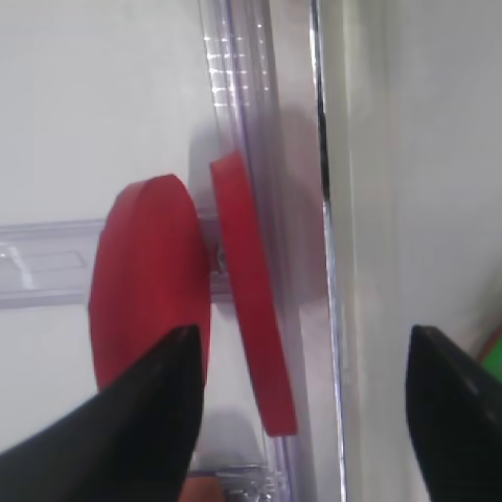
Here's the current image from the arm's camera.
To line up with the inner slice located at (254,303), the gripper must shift left.
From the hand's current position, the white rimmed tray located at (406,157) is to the right.
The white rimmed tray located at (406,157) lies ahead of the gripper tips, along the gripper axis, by 75 millimetres.
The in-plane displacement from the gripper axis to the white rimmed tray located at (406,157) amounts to 36 millimetres right and 27 millimetres up.
